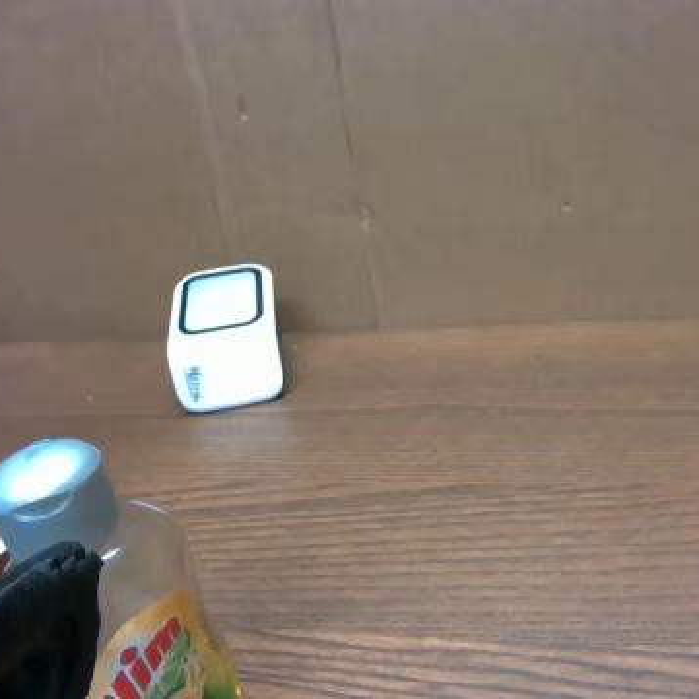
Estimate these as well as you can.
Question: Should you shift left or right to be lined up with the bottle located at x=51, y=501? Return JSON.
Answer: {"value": "left"}

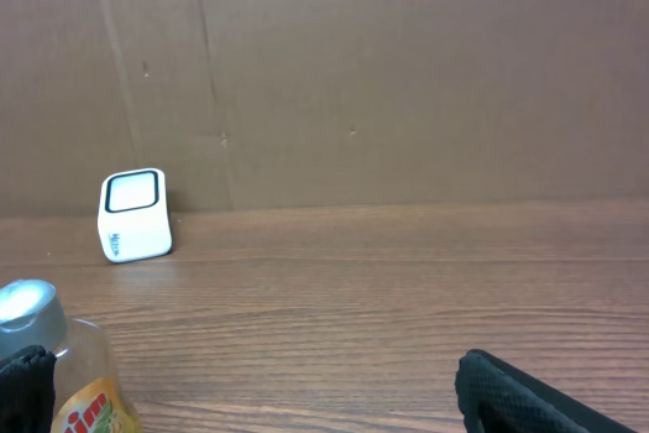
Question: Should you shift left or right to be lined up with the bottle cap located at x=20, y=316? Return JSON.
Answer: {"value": "left"}

